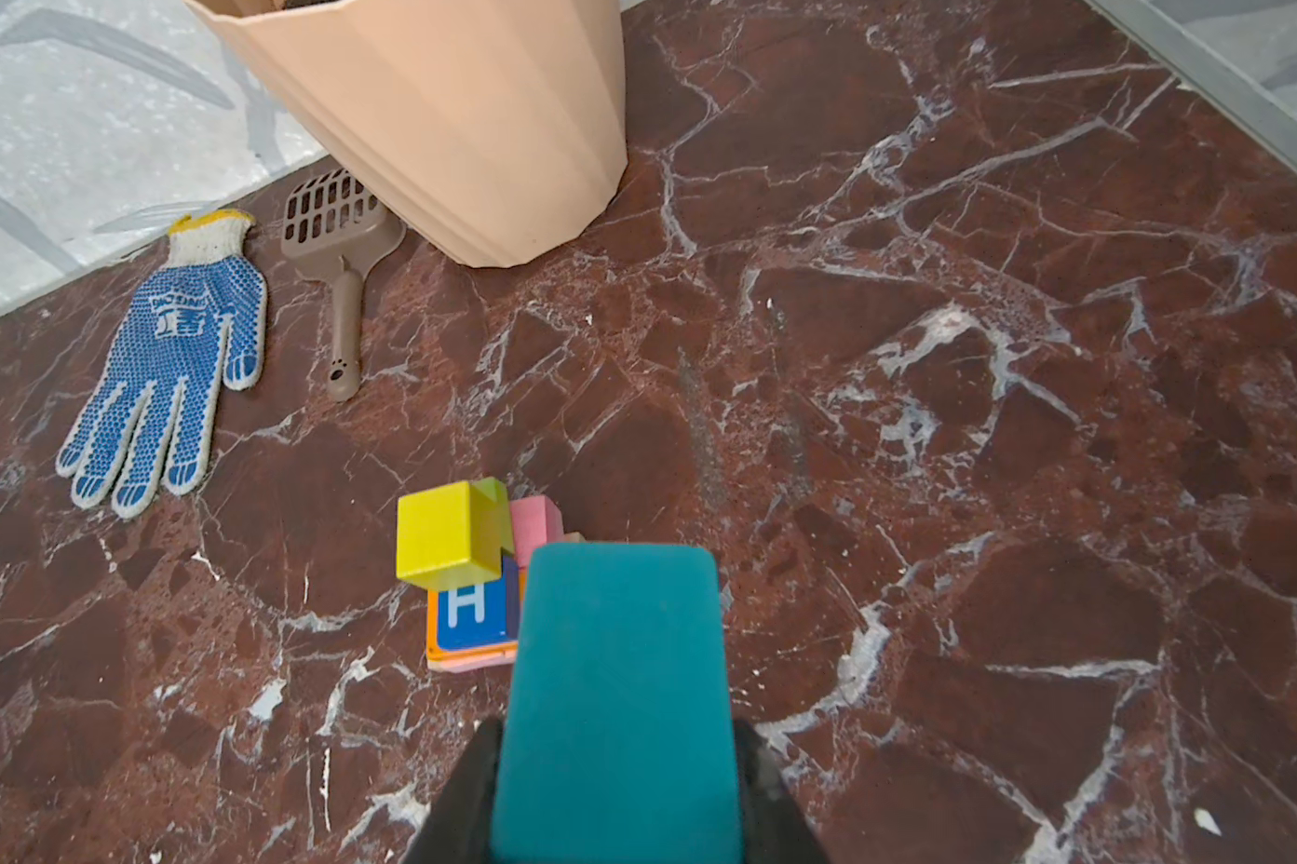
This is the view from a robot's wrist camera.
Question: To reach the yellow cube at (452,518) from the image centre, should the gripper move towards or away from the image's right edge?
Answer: away from

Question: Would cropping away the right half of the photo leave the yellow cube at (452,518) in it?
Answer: yes

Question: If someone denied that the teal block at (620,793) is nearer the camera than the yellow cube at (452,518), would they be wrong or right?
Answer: wrong

